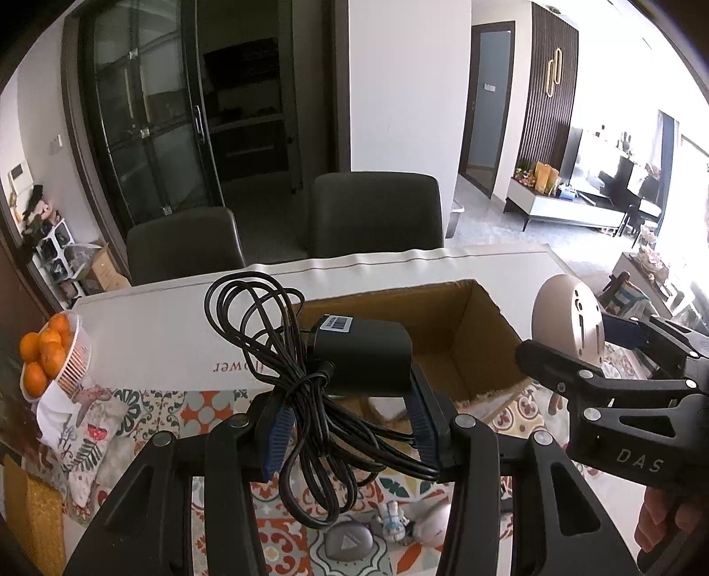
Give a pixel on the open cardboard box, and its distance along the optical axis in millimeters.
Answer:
(469, 328), 343 millimeters

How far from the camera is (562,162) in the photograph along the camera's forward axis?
6.579ft

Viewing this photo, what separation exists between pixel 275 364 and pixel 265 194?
290.8 centimetres

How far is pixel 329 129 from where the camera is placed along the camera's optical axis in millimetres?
1251

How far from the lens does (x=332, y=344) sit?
0.345 feet

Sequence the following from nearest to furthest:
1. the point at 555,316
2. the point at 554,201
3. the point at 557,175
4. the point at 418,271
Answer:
the point at 555,316, the point at 418,271, the point at 557,175, the point at 554,201

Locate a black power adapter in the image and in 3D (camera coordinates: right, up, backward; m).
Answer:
[364,354], at (0.005, -0.021, -0.104)

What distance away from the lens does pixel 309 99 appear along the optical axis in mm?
1127

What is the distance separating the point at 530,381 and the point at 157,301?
0.699 m

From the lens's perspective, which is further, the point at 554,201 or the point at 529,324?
the point at 554,201

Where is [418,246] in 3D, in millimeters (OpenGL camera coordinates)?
(198, 162, -771)

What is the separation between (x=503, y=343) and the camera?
0.272 metres

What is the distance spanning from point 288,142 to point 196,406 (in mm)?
1462

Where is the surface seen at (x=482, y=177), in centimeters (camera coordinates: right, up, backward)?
(174.8, 165.6, -305.5)

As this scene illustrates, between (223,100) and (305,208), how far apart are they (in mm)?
2088

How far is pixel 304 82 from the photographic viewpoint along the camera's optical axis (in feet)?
3.460

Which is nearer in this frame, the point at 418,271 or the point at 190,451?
the point at 190,451

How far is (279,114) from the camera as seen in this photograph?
2.471m

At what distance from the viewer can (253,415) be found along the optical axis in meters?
0.081
